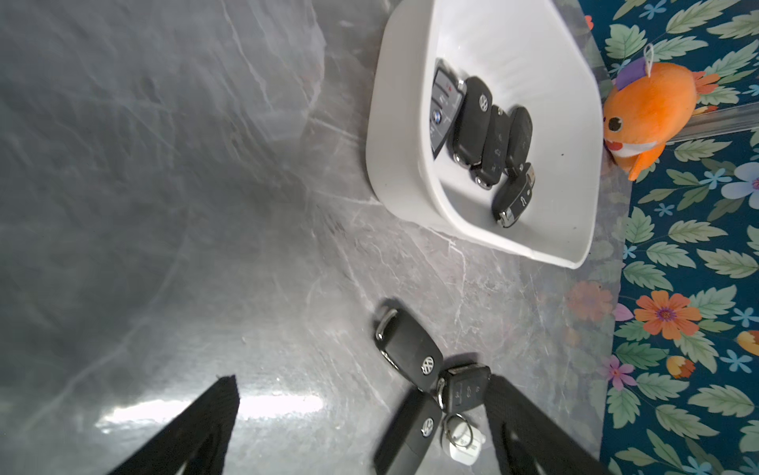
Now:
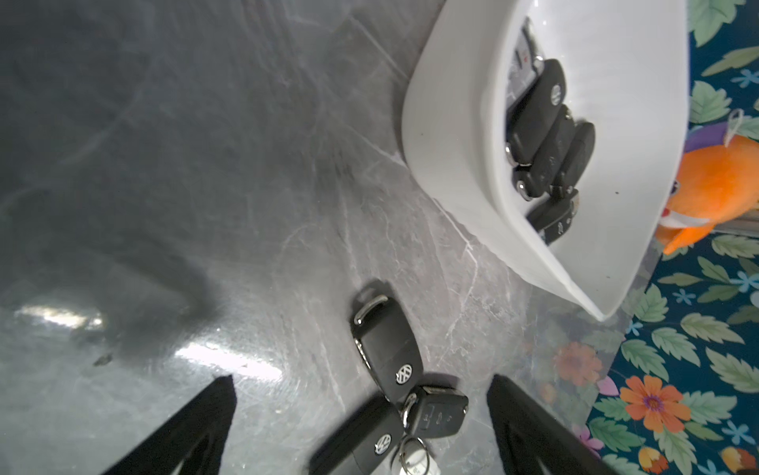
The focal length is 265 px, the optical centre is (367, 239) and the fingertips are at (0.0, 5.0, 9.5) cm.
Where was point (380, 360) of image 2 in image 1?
[405, 360]
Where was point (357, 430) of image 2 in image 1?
[403, 422]
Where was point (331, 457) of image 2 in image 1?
[389, 451]
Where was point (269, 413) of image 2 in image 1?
[331, 431]
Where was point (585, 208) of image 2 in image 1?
[540, 175]
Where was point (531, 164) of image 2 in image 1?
[481, 162]
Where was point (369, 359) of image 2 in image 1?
[396, 363]
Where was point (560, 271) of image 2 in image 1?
[519, 248]
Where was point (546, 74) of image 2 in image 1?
[471, 91]
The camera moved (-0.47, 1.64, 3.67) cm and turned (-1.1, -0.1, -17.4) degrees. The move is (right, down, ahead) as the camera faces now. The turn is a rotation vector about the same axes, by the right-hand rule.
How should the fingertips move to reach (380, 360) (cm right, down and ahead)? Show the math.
In image 1: (405, 360)
Lens distortion: small, but non-square pixels can throw off triangulation
Depth by eye ≈ 15.4 cm
Right of the camera ≈ 0.8 cm
Down from the camera ≈ 6.6 cm
Offset = (right, down, depth) - fingertips = (0.8, 6.6, 15.4) - (0.0, 5.0, 9.5) = (0.8, 1.6, 5.9) cm
Between the fingers? no
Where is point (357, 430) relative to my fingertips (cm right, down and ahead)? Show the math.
In image 1: (403, 422)
Lens distortion: small
Without the rotation = (403, 422) rotated by (1.1, 0.1, 17.4) degrees = (348, 417)
Parallax in y = 417 - 430 = -13 px
Pixels from centre = 417 - 239 = 178 px
Depth = (focal length × move down - pixels from centre × move ahead) / parallax = (265 × 1.64 - 178 × 3.67) / (-13) = (434.6 - 653.26) / (-13) = -218.66 / (-13) = 16.8 cm
Right of the camera ≈ -0.7 cm
Down from the camera ≈ 11.3 cm
Offset = (right, down, depth) - fingertips = (-0.7, 11.3, 16.8) - (0.0, 5.0, 9.5) = (-0.7, 6.3, 7.3) cm
Between the fingers? no
